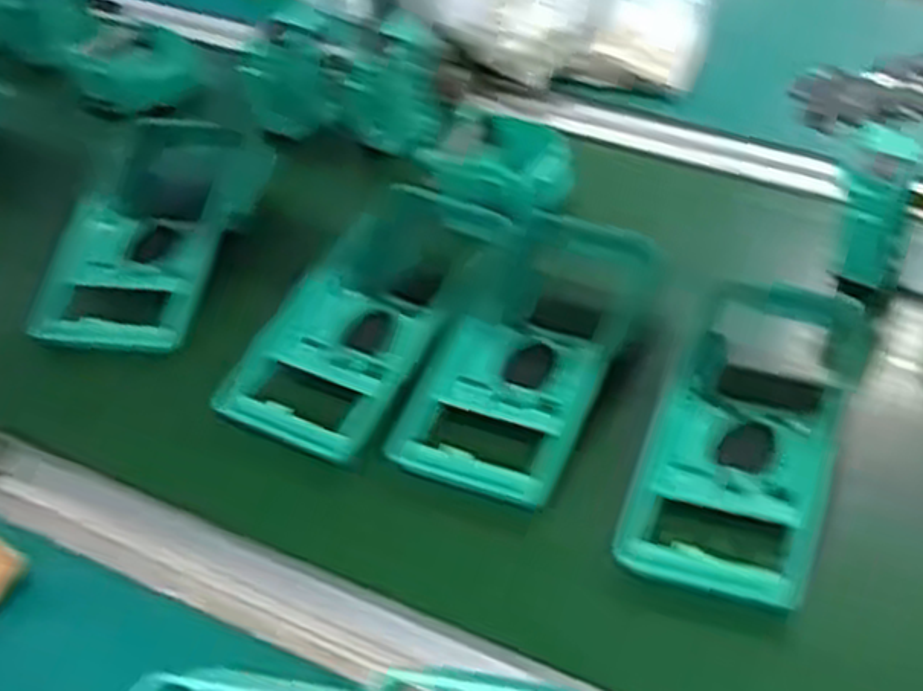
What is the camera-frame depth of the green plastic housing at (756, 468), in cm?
58.0
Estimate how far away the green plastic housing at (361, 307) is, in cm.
64.4
